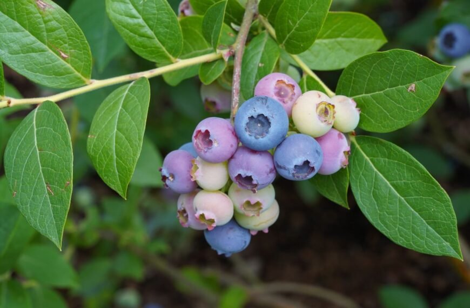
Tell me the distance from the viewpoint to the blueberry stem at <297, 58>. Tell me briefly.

Somewhere near 23.7 cm.

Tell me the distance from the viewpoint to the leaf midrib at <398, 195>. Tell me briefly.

Somewhere near 22.1 cm.

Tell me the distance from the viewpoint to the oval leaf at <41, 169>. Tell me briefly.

Somewhere near 21.2 cm.

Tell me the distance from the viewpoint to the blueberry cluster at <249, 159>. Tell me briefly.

Somewhere near 20.4 cm.

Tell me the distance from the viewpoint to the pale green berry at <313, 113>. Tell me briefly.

Somewhere near 20.7 cm.

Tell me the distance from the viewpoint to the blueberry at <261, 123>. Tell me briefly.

Somewhere near 19.9 cm.

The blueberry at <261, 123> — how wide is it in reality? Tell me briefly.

1.4 cm or so.

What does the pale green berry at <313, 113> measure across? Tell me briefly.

1.2 cm or so.

